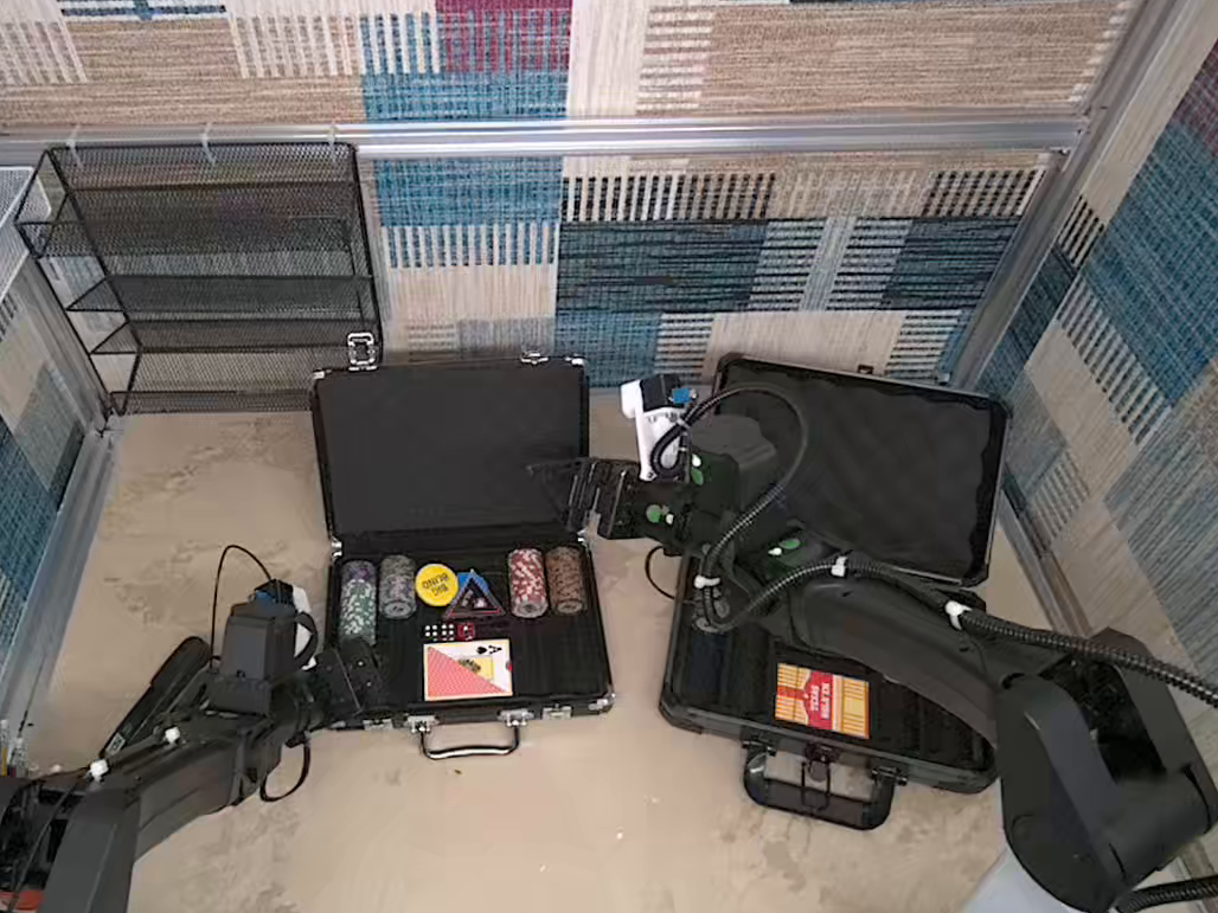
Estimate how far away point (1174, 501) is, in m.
0.880
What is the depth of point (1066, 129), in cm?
96.1
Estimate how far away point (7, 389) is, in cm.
105.8
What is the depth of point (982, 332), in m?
1.171
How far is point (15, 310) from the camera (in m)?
1.081
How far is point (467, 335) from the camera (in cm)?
120.0
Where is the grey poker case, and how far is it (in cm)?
(825, 713), 90.4 cm
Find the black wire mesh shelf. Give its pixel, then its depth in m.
(205, 269), 1.116 m
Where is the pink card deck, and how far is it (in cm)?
(454, 670), 94.5 cm
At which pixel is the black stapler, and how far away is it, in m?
(173, 683), 0.902 m
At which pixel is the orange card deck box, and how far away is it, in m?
(824, 700), 0.915 m
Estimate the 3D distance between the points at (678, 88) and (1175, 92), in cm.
47.0
